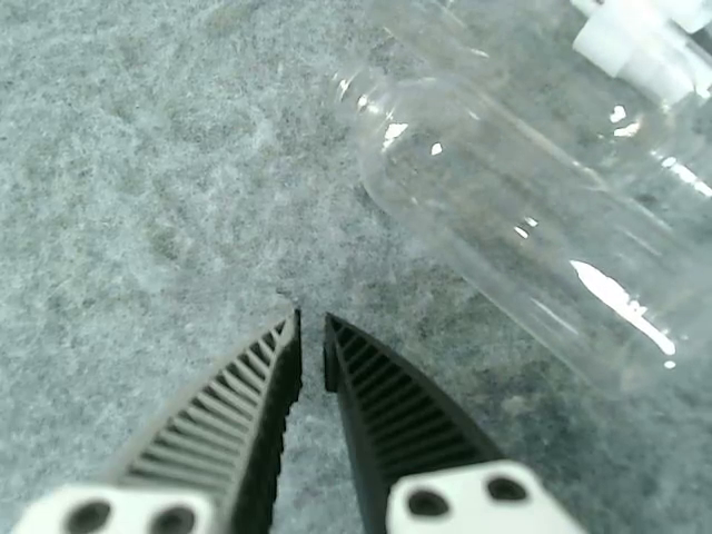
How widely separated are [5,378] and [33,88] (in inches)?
3.97

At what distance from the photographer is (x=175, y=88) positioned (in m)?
0.170

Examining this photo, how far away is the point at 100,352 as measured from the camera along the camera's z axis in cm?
15.4

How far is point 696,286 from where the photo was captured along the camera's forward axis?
136mm

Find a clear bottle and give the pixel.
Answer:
(501, 223)

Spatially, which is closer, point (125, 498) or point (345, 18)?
point (125, 498)

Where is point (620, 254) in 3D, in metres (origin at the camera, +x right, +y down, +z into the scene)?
(0.073, -0.005, 0.140)

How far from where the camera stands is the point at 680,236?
0.456 feet

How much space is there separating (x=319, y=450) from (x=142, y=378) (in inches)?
2.26

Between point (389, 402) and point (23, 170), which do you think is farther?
point (23, 170)

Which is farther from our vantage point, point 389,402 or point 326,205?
point 326,205

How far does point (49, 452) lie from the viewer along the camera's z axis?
15.0cm

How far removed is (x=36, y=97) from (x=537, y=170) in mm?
172

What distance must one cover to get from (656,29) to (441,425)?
13.7 centimetres

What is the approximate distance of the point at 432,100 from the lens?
0.157m

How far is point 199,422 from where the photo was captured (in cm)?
9.7

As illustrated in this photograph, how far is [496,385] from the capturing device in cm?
13.7

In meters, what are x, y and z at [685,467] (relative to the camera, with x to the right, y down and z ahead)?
(0.084, 0.050, 0.128)
